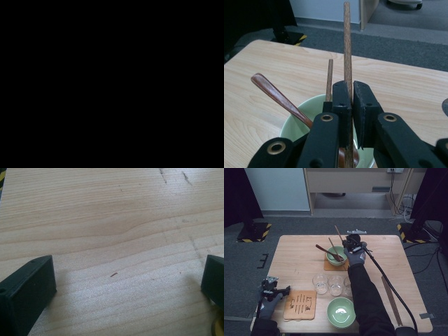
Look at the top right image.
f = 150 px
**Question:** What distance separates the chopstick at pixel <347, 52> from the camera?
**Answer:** 116 millimetres

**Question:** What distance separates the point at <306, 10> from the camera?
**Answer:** 1580 millimetres

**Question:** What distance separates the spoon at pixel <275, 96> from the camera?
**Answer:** 204 millimetres

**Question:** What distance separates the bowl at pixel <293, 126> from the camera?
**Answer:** 211 millimetres

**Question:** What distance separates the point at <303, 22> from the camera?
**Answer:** 1685 millimetres

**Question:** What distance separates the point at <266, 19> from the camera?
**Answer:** 1456 millimetres

